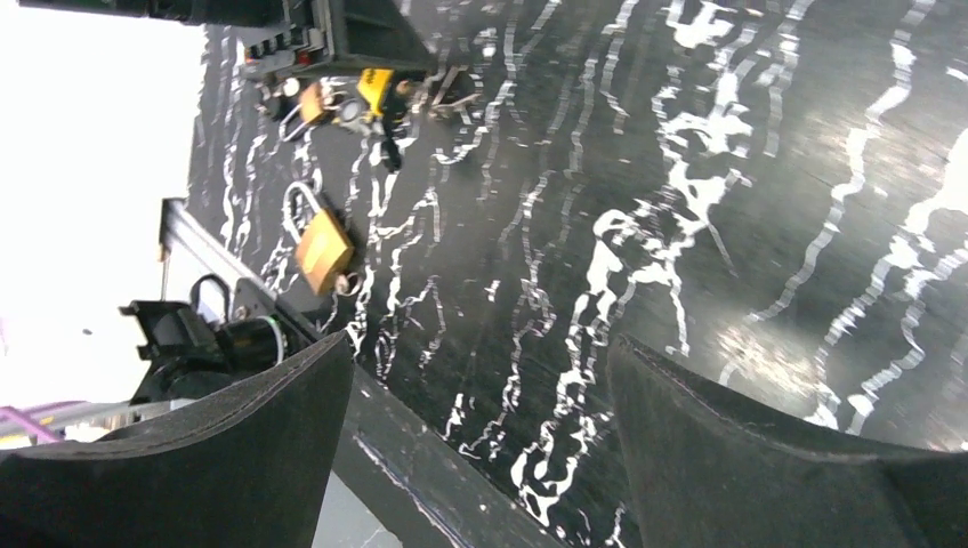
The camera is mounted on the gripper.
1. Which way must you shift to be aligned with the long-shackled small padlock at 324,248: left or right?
To center on the long-shackled small padlock at 324,248, the arm must translate left.
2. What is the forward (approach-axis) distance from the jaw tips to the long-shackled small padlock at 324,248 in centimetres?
The long-shackled small padlock at 324,248 lies ahead of the gripper tips, along the gripper axis, by 22.3 cm.
